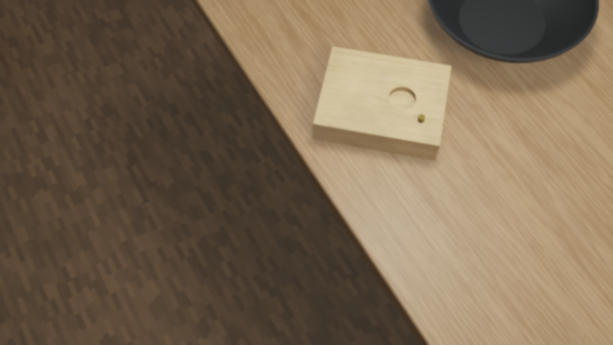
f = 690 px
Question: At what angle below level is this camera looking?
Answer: 62°

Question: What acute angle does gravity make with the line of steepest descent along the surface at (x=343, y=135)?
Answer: 0°

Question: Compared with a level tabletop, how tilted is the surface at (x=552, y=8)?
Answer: 40°

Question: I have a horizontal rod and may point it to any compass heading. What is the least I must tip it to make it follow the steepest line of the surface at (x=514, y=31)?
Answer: 0°

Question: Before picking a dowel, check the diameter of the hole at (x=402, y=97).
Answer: 3 cm

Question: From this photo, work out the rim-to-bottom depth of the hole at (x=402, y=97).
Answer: 1 cm

